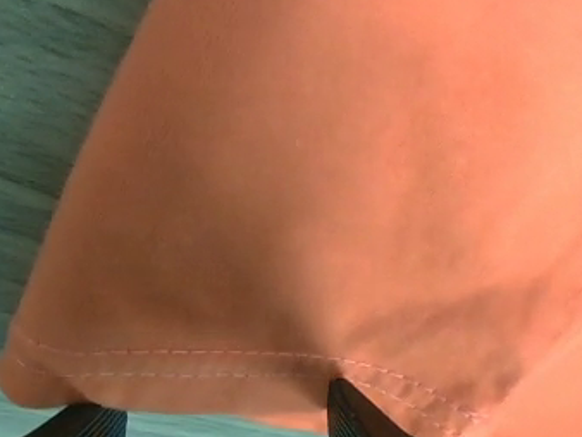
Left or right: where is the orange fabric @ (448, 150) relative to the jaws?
Right!
